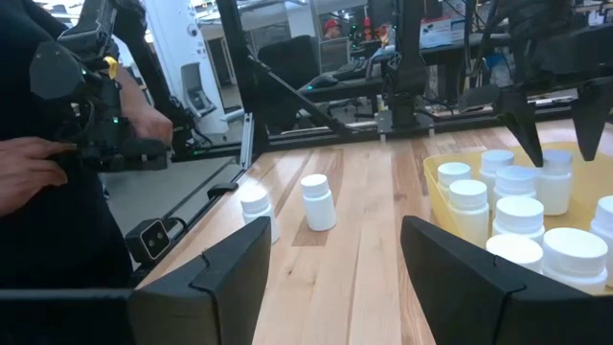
The gripper tips — how far from the pill bottle seen at (554, 177)? (Unit: cm) No need to be exact. Answer in a sentence.
Measured from the fingertips, the pill bottle seen at (554, 177) is 35 centimeters away.
How far in front of the tool tip does the cap seen at (454, 171) sit along the gripper's pointing direction, ignoring sideways offset? (Unit: cm) No need to be exact. Answer in a sentence.
Along the tool axis, the cap seen at (454, 171) sits beyond the tool tip by 24 centimeters.
What's the lateral misalignment of the cap seen at (454, 171) relative to the jaws? (Unit: cm) No need to be exact. Answer in a sentence.
The off-center distance of the cap seen at (454, 171) from the gripper centerline is 16 centimeters right.
